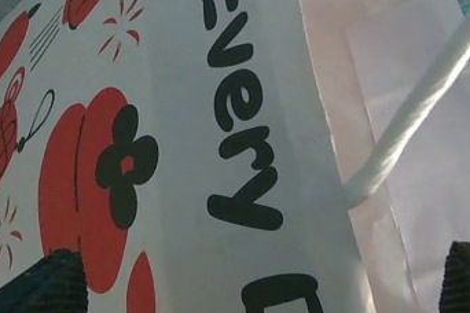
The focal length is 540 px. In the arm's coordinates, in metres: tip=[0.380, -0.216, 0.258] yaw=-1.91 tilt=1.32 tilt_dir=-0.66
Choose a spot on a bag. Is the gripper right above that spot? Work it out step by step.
Bag: pixel (165, 116)
Spot straight below the gripper: (264, 274)
Offset right in the image ~ -0.008 m
Offset up in the image ~ 0.044 m
Image right, in the arm's axes = (cos(yaw), sin(yaw)) = (cos(-1.91), sin(-1.91)) = (-0.333, -0.943)
Image up, in the arm's axes = (-sin(yaw), cos(yaw)) = (0.943, -0.333)
Move = offset right * image right + offset up * image up = -0.008 * (-0.333, -0.943) + 0.044 * (0.943, -0.333) = (0.044, -0.007) m
Goal = tip + move = (0.380, -0.216) + (0.044, -0.007) = (0.424, -0.223) m
Length of the move = sqrt(0.044**2 + (-0.007)**2) = 0.045 m
Lined up (within 0.02 m)? 0.045 >= 0.02, so no
